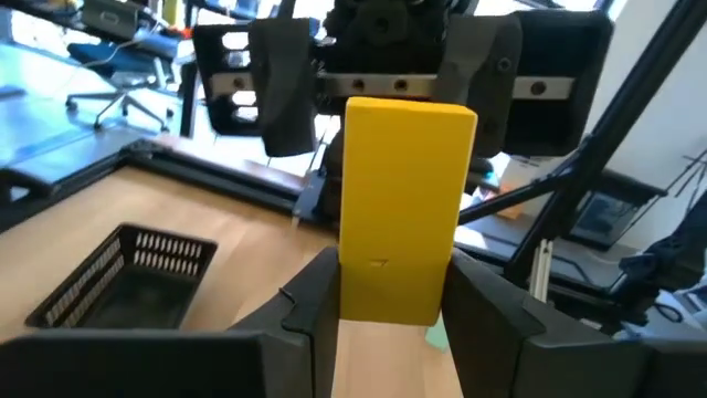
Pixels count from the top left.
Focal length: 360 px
What's the z-distance of the spot at pixel (678, 91) from the camera (centimeters)? Answer: Depth: 254.2 centimetres.
which is nearer, the spot at pixel (147, 176) or the spot at pixel (44, 106) Answer: The spot at pixel (147, 176) is nearer.
Does the spot at pixel (143, 309) or the spot at pixel (76, 191) sit farther from the camera? Answer: My answer is the spot at pixel (76, 191).
How far back from the lens is the spot at pixel (83, 83) (centimeters)? Answer: 299.2 centimetres, roughly.
